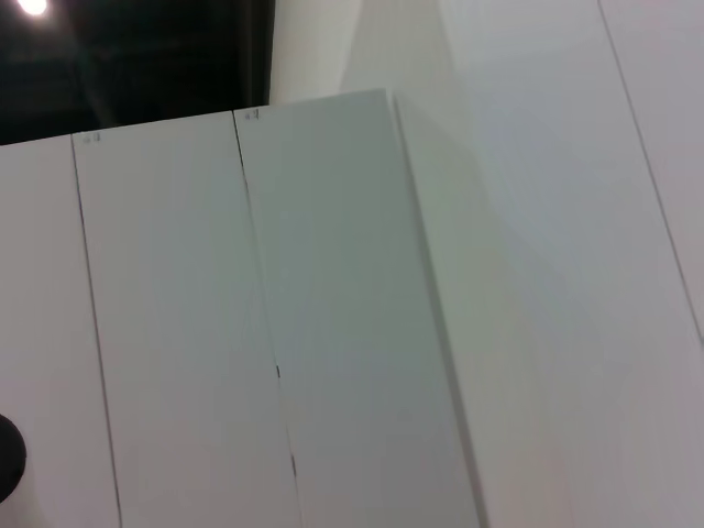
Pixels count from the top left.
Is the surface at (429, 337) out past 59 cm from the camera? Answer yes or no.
Yes
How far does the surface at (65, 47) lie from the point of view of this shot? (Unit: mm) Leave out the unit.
3808
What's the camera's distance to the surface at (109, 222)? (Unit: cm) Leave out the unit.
136.2
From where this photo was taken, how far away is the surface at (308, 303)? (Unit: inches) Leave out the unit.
53.7
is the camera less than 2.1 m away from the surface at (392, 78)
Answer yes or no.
Yes
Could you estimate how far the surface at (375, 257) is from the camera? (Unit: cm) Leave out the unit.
138.1
